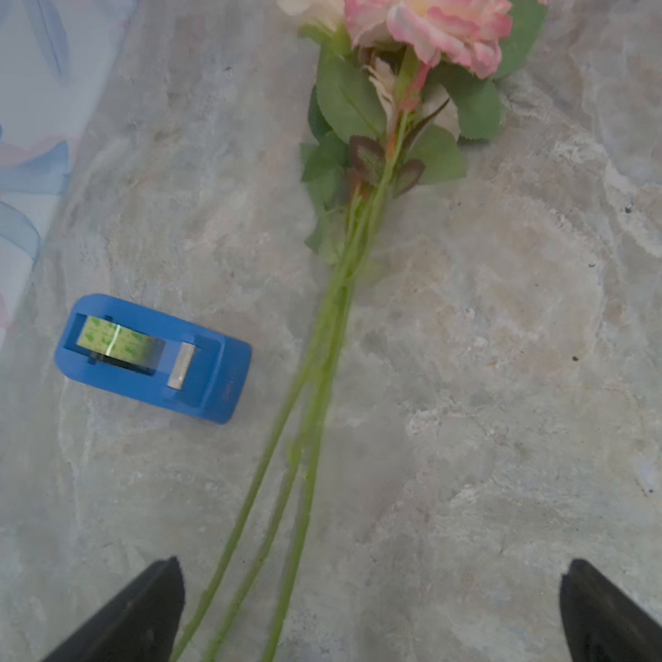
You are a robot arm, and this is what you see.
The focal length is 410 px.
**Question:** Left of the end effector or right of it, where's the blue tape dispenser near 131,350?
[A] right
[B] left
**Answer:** B

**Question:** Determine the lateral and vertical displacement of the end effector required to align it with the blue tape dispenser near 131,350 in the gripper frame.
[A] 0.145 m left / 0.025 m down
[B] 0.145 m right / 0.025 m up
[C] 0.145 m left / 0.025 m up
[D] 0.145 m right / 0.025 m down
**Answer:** A

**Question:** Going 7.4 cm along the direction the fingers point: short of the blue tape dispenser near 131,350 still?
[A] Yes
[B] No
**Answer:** A

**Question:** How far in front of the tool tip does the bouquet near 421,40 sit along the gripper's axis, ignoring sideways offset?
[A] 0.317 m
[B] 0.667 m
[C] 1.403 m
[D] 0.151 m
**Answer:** D

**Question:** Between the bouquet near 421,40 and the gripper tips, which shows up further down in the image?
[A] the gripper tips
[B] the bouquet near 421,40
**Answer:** A

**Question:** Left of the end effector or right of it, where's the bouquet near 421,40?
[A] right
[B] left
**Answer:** A

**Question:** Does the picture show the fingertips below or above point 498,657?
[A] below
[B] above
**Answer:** B

